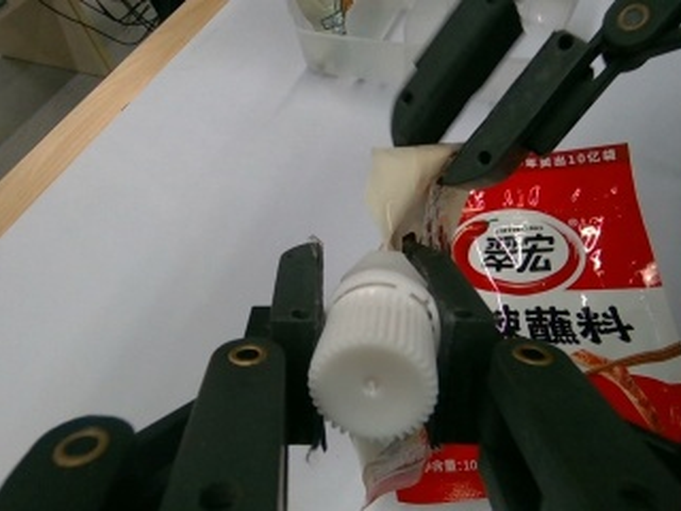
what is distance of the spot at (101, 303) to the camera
Relative to the camera, the spot at (101, 303) sits at a depth of 32.6 cm.

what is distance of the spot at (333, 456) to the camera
Relative to the camera, the spot at (333, 456) sits at a depth of 25.5 cm.

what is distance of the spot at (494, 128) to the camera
Relative to the camera, the spot at (494, 128) sits at a depth of 11.7 cm.

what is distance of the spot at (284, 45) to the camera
Relative to the camera, the spot at (284, 45) sits at a depth of 47.8 cm.

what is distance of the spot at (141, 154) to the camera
Relative to the camera, the spot at (141, 154) sits at a depth of 41.0 cm.

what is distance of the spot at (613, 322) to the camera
Relative to the camera, the spot at (613, 322) sits at a depth of 27.1 cm.

